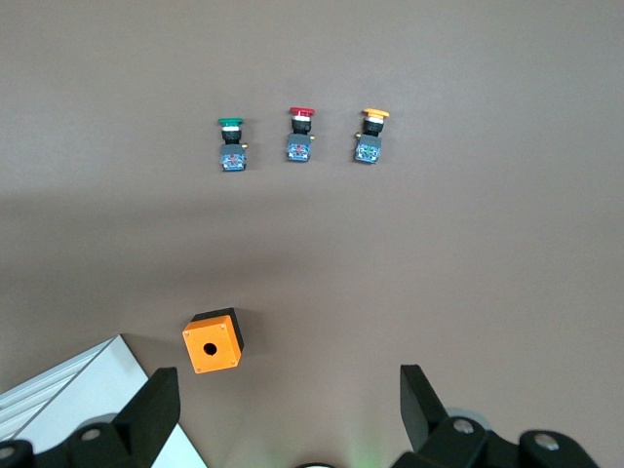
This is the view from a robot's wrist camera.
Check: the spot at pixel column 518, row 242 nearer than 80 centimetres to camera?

Yes

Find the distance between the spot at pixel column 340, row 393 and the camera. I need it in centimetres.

68.9 centimetres

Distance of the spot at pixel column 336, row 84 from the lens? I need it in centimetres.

56.8 centimetres

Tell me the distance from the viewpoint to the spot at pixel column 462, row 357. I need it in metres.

0.672 metres

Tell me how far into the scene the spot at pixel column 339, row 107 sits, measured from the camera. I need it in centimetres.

57.5 centimetres

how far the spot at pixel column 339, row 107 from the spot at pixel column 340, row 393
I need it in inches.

19.6 inches

